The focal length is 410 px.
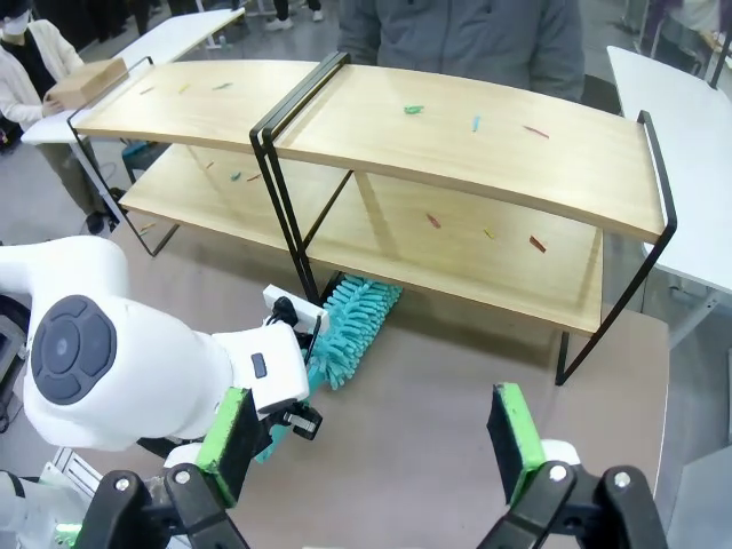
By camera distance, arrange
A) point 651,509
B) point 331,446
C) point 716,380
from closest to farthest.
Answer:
1. point 651,509
2. point 331,446
3. point 716,380

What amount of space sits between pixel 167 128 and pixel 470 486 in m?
0.617

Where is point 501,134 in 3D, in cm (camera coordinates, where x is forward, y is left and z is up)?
(38.6, -13.6, 14.9)

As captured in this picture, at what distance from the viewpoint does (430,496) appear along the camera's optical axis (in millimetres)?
502

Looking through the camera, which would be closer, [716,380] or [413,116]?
[413,116]

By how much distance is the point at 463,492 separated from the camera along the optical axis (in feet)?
1.643

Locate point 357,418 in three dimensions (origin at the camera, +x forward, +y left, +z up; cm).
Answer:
(57.7, 1.4, -19.7)

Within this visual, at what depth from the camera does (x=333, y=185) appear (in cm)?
62.7

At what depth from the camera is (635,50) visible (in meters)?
2.683

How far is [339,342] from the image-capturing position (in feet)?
1.721

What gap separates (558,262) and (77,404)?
0.531 metres

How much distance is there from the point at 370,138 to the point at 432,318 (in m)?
0.345

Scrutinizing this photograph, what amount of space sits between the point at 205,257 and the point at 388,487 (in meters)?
0.546

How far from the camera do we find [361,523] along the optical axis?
0.491 meters

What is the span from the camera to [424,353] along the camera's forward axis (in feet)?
2.048

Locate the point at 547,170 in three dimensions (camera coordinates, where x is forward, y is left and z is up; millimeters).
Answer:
(352, -168, 103)

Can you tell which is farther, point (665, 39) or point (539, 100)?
point (665, 39)

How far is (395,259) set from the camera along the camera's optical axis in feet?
1.751

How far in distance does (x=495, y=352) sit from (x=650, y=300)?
1.290m

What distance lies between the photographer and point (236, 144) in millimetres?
422

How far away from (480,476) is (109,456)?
1.936ft

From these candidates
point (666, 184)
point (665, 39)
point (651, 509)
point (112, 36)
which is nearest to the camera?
point (651, 509)

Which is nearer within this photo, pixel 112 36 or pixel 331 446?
pixel 331 446
